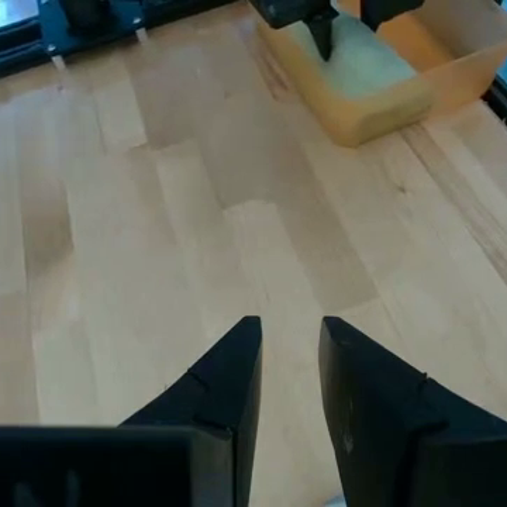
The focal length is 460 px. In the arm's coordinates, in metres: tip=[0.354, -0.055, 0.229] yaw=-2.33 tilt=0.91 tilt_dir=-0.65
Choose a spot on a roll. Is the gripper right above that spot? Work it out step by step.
Roll: pixel (368, 71)
Going straight down, the gripper lands at: (314, 468)
Error right in the image ≈ 0.073 m
Error up in the image ≈ 0.317 m
Image right, in the arm's axes = (cos(yaw), sin(yaw)) = (cos(-2.33), sin(-2.33)) = (-0.688, -0.725)
Image up, in the arm's axes = (-sin(yaw), cos(yaw)) = (0.725, -0.688)
Move = error right × image right + error up × image up = 0.073 × (-0.688, -0.725) + 0.317 × (0.725, -0.688) = (0.180, -0.271) m
Goal = tip + move = (0.354, -0.055) + (0.180, -0.271) = (0.534, -0.326) m
Length of the move = √(0.180² + (-0.271)²) = 0.325 m
Lined up (within 0.02 m)? 0.325 ≥ 0.02, so no
